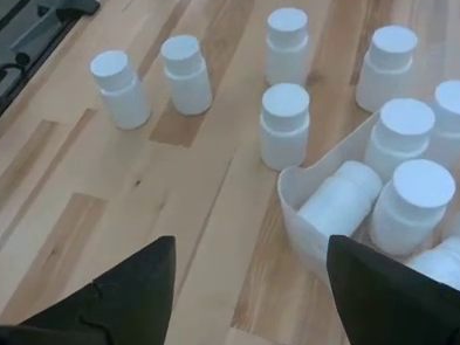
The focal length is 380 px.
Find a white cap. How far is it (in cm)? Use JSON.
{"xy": [112, 71], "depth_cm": 33.5}
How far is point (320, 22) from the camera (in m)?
0.45
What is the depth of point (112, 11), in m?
0.51
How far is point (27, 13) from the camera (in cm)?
212.9
